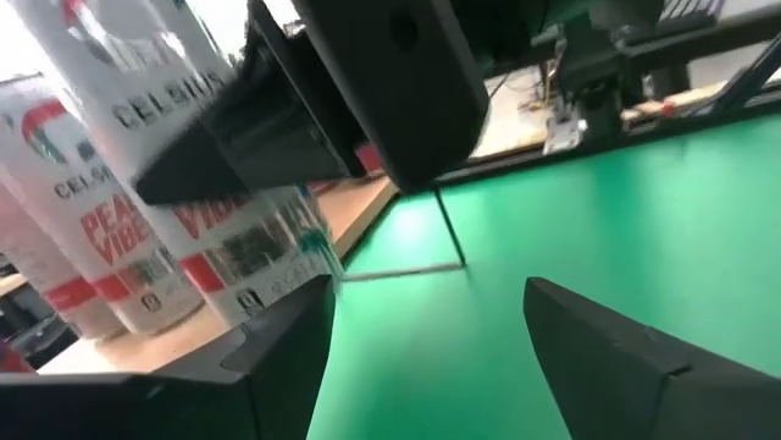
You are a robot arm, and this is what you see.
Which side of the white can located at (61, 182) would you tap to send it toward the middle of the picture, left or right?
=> Left.
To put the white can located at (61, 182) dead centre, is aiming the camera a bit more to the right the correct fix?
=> No.
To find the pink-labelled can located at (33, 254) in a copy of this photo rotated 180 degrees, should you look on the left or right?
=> Right.
